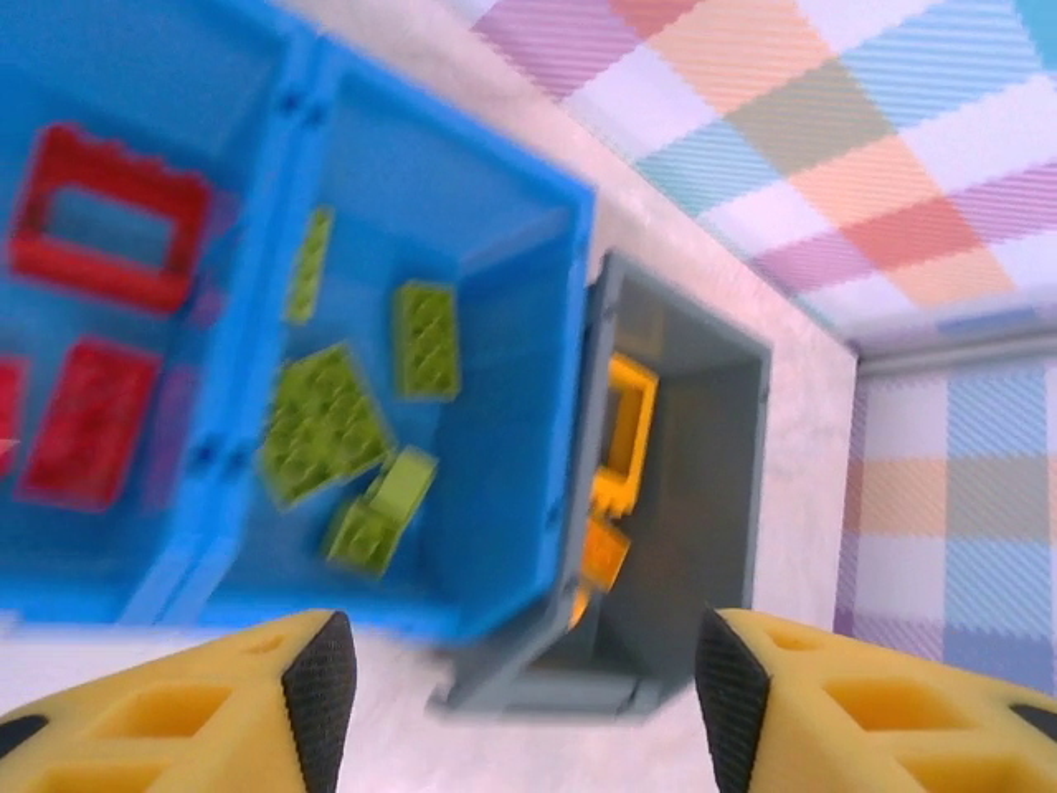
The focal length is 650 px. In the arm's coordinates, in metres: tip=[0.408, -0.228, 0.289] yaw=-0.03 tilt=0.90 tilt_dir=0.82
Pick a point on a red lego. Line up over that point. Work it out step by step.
Red lego: pixel (71, 161)
Going straight down, the gripper lands at: (213, 571)
Error right in the picture ≈ -0.047 m
Error up in the picture ≈ 0.168 m
Picture right, in the arm's axes = (cos(yaw), sin(yaw)) = (cos(-0.03), sin(-0.03)) = (1.000, -0.030)
Picture up, in the arm's axes = (-sin(yaw), cos(yaw)) = (0.030, 1.000)
Move = error right * picture right + error up * picture up = -0.047 * (1.000, -0.030) + 0.168 * (0.030, 1.000) = (-0.042, 0.169) m
New position = tip + move = (0.408, -0.228) + (-0.042, 0.169) = (0.366, -0.059) m
Length of the move = sqrt((-0.042)^2 + 0.169^2) = 0.174 m
Lined up before moving (within 0.02 m)? 0.174 >= 0.02, so no
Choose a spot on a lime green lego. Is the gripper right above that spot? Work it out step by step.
Lime green lego: pixel (423, 306)
Going straight down, the gripper lands at: (213, 571)
Error right in the picture ≈ 0.126 m
Error up in the picture ≈ 0.136 m
Picture right, in the arm's axes = (cos(yaw), sin(yaw)) = (cos(-0.03), sin(-0.03)) = (1.000, -0.030)
Picture up, in the arm's axes = (-sin(yaw), cos(yaw)) = (0.030, 1.000)
Move = error right * picture right + error up * picture up = 0.126 * (1.000, -0.030) + 0.136 * (0.030, 1.000) = (0.130, 0.132) m
New position = tip + move = (0.408, -0.228) + (0.130, 0.132) = (0.538, -0.096) m
Length of the move = sqrt(0.130^2 + 0.132^2) = 0.185 m
Lined up (within 0.02 m)? 0.185 >= 0.02, so no
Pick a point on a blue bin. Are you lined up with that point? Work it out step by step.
Blue bin: pixel (435, 199)
Going straight down, the gripper lands at: (213, 571)
Error right in the picture ≈ 0.105 m
Error up in the picture ≈ 0.178 m
Picture right, in the arm's axes = (cos(yaw), sin(yaw)) = (cos(-0.03), sin(-0.03)) = (1.000, -0.030)
Picture up, in the arm's axes = (-sin(yaw), cos(yaw)) = (0.030, 1.000)
Move = error right * picture right + error up * picture up = 0.105 * (1.000, -0.030) + 0.178 * (0.030, 1.000) = (0.110, 0.175) m
New position = tip + move = (0.408, -0.228) + (0.110, 0.175) = (0.518, -0.053) m
Length of the move = sqrt(0.110^2 + 0.175^2) = 0.207 m
Lined up (within 0.02 m)? 0.207 >= 0.02, so no
